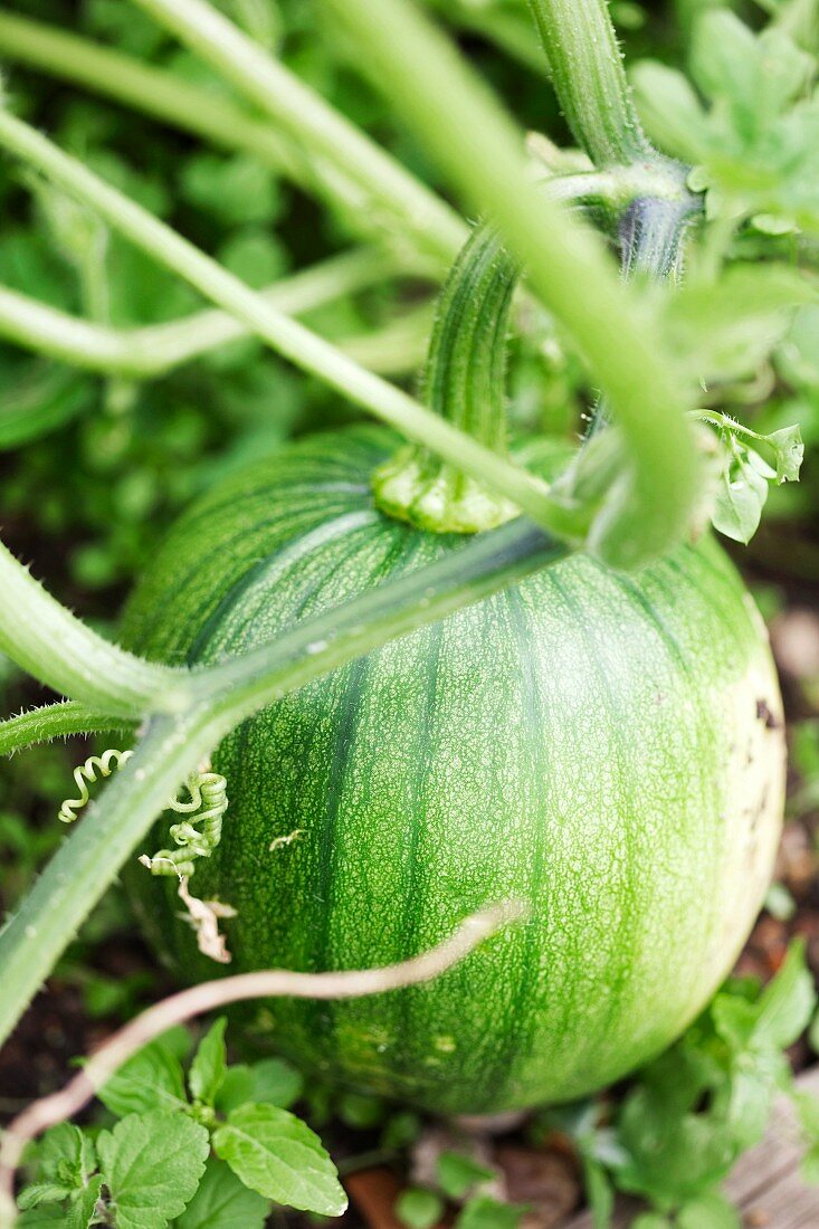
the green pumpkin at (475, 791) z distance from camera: 572 mm.
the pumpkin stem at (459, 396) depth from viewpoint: 606 mm.
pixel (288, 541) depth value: 629 mm.
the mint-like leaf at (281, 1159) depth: 541 mm.
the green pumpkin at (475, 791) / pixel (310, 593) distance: 85 mm.
